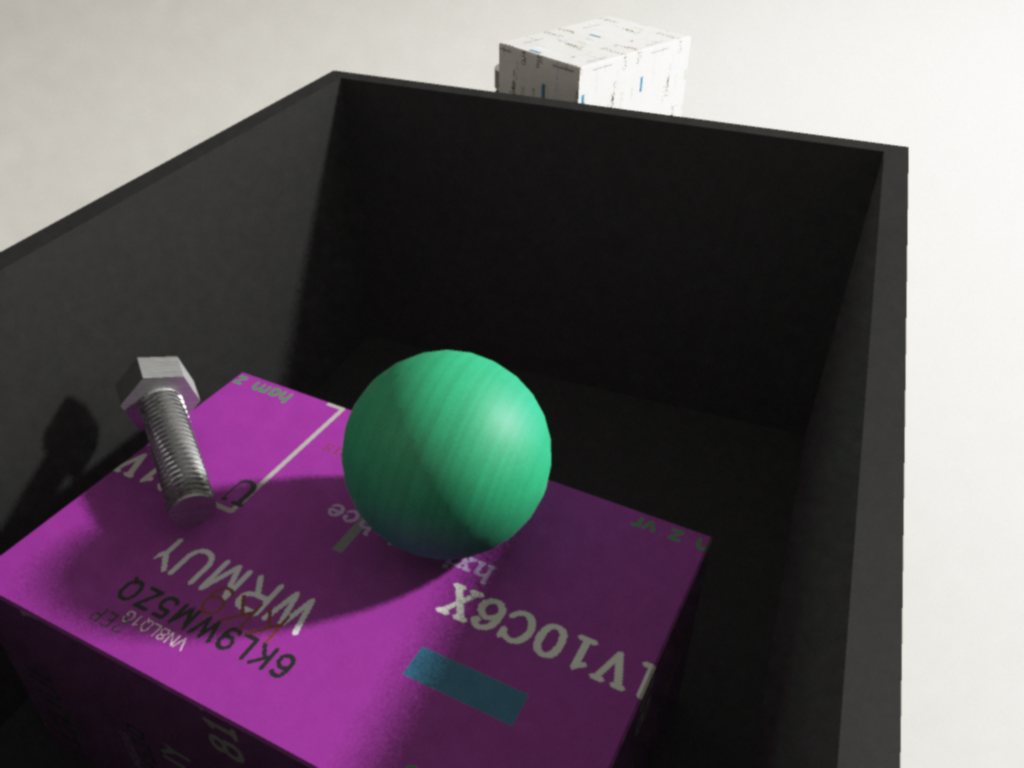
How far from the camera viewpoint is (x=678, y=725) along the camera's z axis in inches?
13.47

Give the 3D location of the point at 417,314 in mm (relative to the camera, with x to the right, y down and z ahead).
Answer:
(-59, -44, 540)

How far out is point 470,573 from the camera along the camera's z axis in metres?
0.28

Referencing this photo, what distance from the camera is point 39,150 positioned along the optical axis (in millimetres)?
824

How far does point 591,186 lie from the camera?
0.45m

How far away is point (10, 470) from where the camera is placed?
31.5 centimetres

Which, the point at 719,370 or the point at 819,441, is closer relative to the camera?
the point at 819,441

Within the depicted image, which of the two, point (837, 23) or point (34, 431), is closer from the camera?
point (34, 431)

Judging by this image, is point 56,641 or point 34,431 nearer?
point 56,641

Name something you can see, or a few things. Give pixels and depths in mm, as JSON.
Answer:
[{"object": "bolt", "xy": [169, 434], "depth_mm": 307}]

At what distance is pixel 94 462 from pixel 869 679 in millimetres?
307

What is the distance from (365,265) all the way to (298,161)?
0.324ft

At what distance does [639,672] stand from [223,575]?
0.444ft

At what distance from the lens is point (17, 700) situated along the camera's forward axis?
0.34 metres

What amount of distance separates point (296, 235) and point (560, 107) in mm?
154

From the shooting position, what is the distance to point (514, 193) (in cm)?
46.8

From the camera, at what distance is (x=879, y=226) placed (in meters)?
0.33

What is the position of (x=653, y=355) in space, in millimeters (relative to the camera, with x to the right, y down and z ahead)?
(81, -16, 494)
